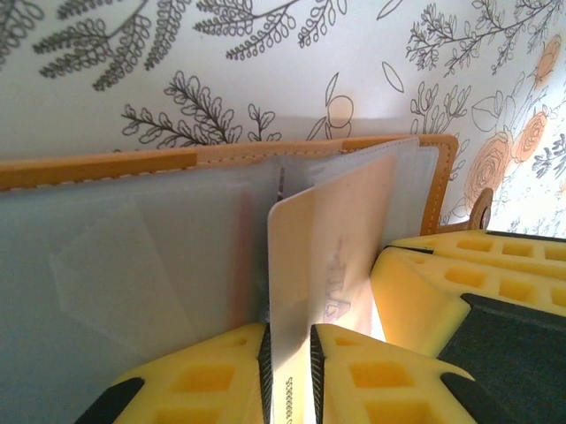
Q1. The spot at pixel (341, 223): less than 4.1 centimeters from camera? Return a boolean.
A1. False

